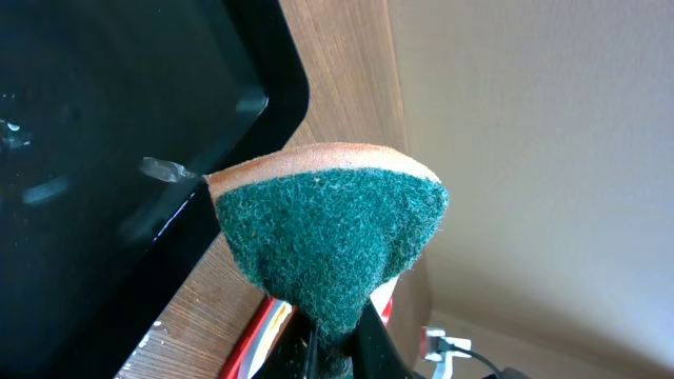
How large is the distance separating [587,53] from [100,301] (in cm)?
52.4

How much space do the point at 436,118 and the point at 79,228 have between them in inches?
20.13

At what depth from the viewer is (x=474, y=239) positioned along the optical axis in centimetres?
78.2

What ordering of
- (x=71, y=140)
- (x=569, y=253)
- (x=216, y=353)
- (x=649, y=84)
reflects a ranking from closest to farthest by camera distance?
1. (x=71, y=140)
2. (x=216, y=353)
3. (x=649, y=84)
4. (x=569, y=253)

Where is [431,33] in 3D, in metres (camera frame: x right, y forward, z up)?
(0.128, 0.462, 0.214)

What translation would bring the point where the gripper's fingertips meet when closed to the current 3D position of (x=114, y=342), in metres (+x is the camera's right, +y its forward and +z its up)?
(-0.118, 0.086, -0.048)

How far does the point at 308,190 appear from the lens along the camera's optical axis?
2.87 inches

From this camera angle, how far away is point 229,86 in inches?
9.86

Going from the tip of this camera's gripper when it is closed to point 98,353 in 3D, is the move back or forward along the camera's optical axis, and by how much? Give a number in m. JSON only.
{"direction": "forward", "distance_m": 0.084}

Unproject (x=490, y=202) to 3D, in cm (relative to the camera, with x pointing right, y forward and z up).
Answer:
(29.9, 66.5, -2.3)

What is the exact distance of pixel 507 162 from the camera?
0.57 meters

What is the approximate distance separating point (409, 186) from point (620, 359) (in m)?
1.20

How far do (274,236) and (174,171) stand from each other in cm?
17.5

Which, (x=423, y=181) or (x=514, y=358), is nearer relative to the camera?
(x=423, y=181)

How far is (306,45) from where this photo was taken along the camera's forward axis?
0.33m

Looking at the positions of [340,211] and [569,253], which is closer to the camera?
[340,211]

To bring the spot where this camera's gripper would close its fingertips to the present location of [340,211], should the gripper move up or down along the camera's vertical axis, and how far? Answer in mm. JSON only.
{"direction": "up", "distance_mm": 29}

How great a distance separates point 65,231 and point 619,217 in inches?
27.90

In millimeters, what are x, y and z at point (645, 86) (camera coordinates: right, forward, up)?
(359, 394, 121)

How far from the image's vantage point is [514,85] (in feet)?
1.53

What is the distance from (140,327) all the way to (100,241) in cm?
5.4

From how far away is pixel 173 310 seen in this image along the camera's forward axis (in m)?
0.25

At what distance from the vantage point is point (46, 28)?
15.5 centimetres

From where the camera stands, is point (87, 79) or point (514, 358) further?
point (514, 358)

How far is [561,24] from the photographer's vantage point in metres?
0.39

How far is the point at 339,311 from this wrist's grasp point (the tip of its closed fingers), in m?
0.02

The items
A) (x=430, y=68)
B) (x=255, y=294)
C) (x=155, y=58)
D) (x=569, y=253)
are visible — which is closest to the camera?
(x=155, y=58)
